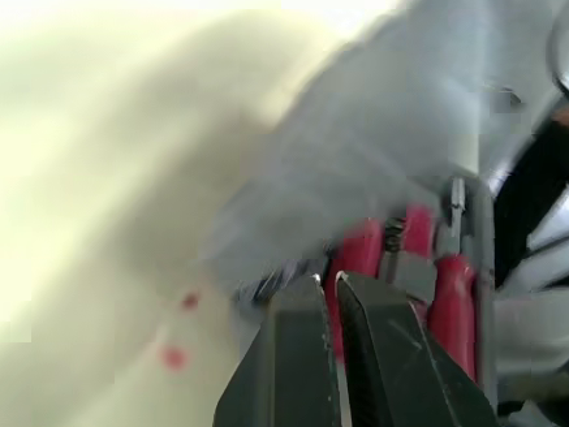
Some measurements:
<question>depth of the point at [379, 358]
[inches] Leave out the unit.</question>
<answer>2.6</answer>
<question>Tell me the distance from the viewpoint to the point at [406, 362]. [inches] Leave out the unit.</question>
<answer>2.6</answer>
<question>Give the 3D distance separating the point at [482, 397] and the point at [416, 375]. [inches] Leave out the unit.</question>
<answer>0.3</answer>
<question>Find the distance between the point at [379, 358] and the point at [305, 408]. [inches] Leave out the unit.</question>
<answer>0.5</answer>
<question>What is the distance between the point at [291, 410] and the point at [406, 362], measured point to point? [inches] Leave out the unit.</question>
<answer>0.7</answer>
